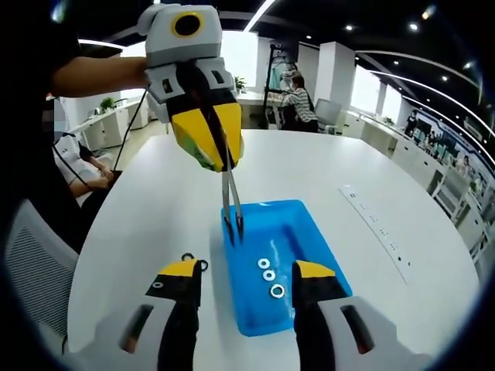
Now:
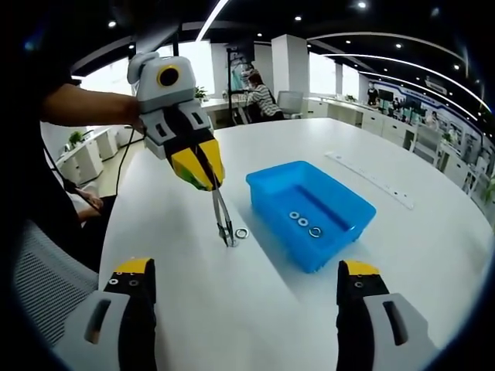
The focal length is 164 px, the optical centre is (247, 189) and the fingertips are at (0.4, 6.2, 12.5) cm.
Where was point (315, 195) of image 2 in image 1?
[300, 245]
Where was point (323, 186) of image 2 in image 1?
[310, 239]
